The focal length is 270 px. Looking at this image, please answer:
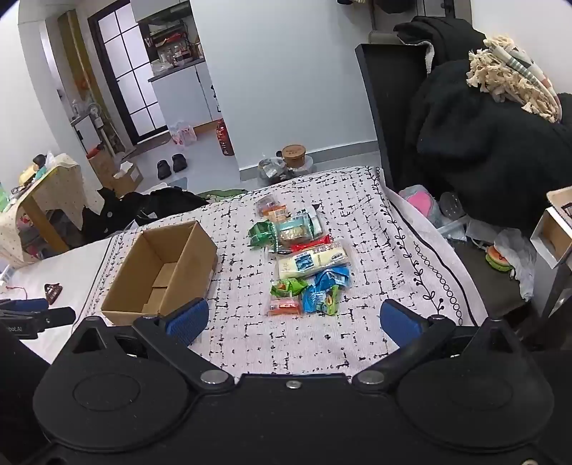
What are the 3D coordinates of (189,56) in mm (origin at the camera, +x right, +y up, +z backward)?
(-1061, 1809, -2112)

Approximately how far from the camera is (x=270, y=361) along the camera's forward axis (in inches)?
13.87

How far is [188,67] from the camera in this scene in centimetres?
207.4

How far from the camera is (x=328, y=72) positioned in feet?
4.274

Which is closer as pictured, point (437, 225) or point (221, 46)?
point (437, 225)

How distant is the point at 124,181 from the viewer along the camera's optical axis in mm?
1800

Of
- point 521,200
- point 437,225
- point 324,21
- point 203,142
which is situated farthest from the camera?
point 203,142

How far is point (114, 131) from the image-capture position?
2609mm

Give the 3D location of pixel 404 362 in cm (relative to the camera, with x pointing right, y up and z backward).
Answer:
(2.8, -3.2, -5.8)

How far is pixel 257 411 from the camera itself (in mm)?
44

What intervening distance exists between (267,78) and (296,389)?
60.82 inches

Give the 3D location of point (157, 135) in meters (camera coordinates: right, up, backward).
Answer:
(-1.744, 1.267, -2.908)

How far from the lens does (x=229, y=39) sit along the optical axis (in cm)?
110.4

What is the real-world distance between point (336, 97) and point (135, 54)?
8.534 ft

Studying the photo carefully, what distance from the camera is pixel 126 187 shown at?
5.978 ft

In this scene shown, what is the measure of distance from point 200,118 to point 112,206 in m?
1.481

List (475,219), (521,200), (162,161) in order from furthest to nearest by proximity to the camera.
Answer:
(162,161), (475,219), (521,200)

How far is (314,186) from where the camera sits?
2.062ft

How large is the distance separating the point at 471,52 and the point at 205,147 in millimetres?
2224

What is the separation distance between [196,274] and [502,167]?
1.761ft

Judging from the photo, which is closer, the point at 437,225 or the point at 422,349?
the point at 422,349

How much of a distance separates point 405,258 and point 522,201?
21.8 centimetres

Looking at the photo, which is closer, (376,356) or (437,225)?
(376,356)
